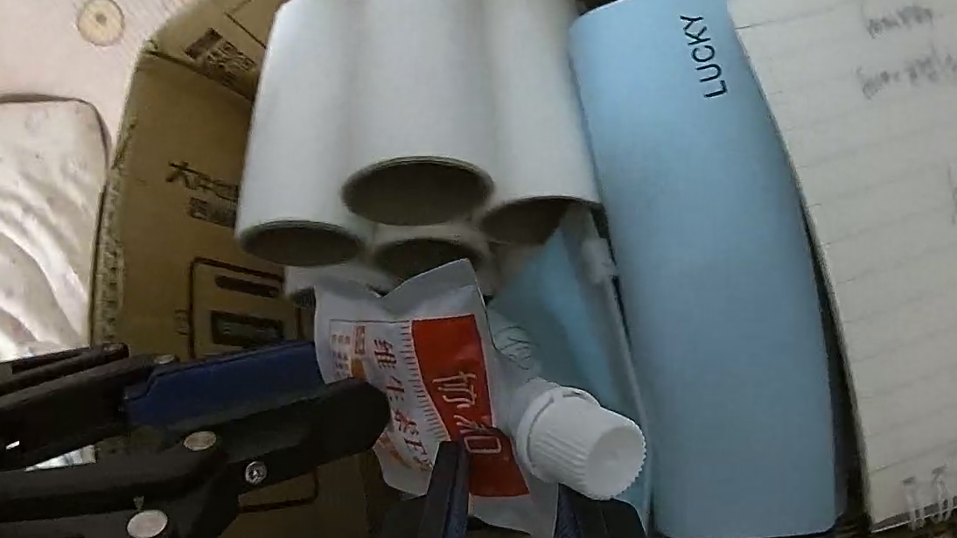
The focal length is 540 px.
How far does the white screw cap located at <577, 443> extend at its longest? Report lengths in cm. about 2.6 centimeters
To pick up the white screw cap located at <577, 443>, how wide is it across? Report lengths in cm. about 1.7 centimeters
How much distance lies between the white screw cap located at <577, 443> and the spiral notebook located at <897, 85>, point to point? Report lengths in cm. about 11.9 centimeters
Estimate how far from the lens the spiral notebook located at <897, 85> is. Report lengths in cm. about 10.1 centimeters
